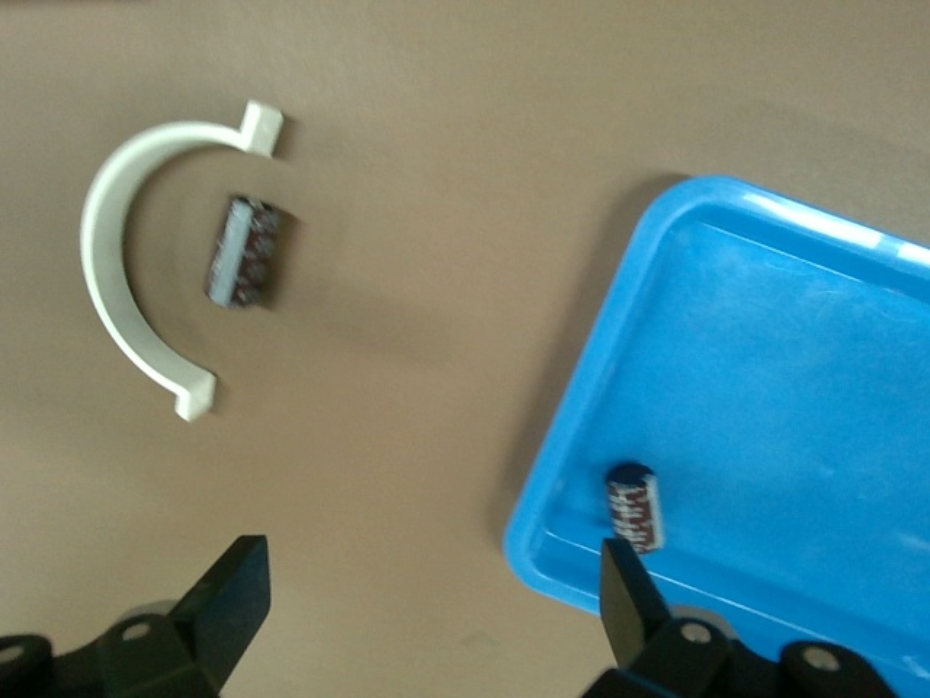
Operator: tcp to the bright blue tray located at [756, 365] along the approach axis, how far
Robot: Something like 16.1 centimetres.
Operator: Distance the end effector must still advance to draw level with the small dark electrolytic capacitor located at [634, 506]?
Robot: 15.7 centimetres.
Operator: What translation of the gripper, in its own frame, lands the fingertips on the white arc bracket located at [116, 291]?
Robot: 21.5 centimetres left, 8.6 centimetres up and 19.9 centimetres forward in the hand's frame.
Operator: Which direction, left or right, aligns the end effector with the bright blue tray located at [756, 365]?
Robot: The bright blue tray located at [756, 365]? right.
Operator: Is the small dark electrolytic capacitor located at [634, 506] right of the gripper or left of it?
Robot: I'm going with right.
